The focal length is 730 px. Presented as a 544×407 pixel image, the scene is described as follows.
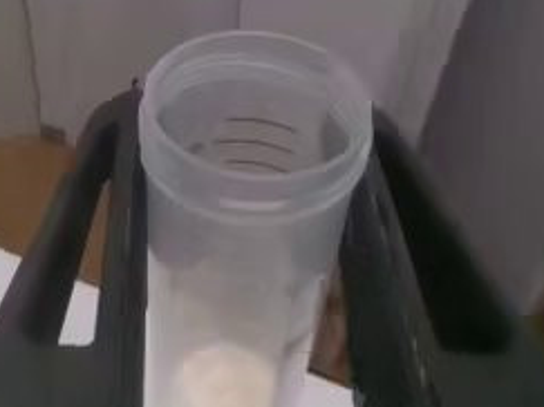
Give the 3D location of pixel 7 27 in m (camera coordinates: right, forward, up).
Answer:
(-0.489, 1.279, 0.325)

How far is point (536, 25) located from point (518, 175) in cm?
21.6

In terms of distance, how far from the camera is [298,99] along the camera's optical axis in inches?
4.80

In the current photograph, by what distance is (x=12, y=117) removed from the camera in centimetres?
145.3

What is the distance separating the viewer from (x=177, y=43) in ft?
3.99

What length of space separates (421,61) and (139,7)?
0.57 m

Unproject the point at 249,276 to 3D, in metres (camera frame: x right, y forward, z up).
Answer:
(-0.004, 0.113, -0.011)

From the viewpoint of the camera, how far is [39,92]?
1.40 metres

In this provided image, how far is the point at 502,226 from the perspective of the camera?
43.90 inches

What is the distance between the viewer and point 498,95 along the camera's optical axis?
1033 mm

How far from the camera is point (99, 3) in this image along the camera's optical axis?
119.4 cm

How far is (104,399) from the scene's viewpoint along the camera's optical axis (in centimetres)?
7.2

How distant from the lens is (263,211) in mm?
102

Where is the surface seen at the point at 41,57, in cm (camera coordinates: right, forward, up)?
(-43.6, 131.9, 27.7)

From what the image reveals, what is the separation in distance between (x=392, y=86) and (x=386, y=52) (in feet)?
0.13
